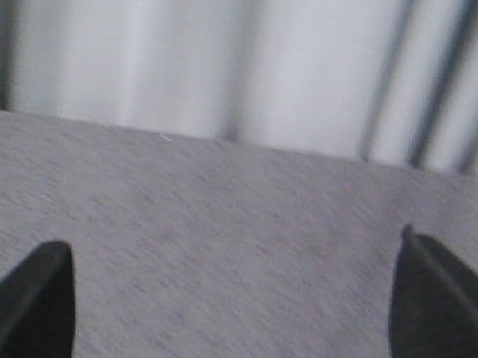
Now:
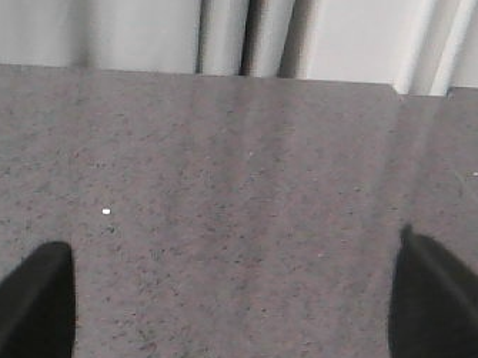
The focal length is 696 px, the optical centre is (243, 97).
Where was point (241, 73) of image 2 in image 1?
[416, 166]
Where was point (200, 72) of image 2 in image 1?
[366, 158]
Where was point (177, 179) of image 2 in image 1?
[346, 317]
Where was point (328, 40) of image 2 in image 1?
out of view
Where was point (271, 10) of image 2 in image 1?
[466, 94]
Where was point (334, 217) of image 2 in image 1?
out of view
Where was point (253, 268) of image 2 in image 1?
out of view
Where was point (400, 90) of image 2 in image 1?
out of view
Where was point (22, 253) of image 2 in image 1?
out of view
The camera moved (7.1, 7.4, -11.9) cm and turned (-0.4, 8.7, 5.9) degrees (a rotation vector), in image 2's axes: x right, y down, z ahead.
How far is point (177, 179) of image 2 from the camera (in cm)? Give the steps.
In image 1: (346, 317)
Lens distortion: small
Without the rotation = (346, 317) rotated by (0.4, -8.7, -5.9) degrees = (261, 303)
Parallax in y = 303 − 179 = 124 px
Pixels from centre = 303 − 97 = 206 px
Depth = (focal length × move down − pixels from centre × move ahead) / parallax = (696 × 7.4 − 206 × (-11.9)) / 124 = (5150.4 − (-2451.4)) / 124 = 7601.8 / 124 = 61.3 cm
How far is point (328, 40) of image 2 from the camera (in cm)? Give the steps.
In image 1: out of view, so can't triangulate
Depth by eye ≈ 80.4 cm
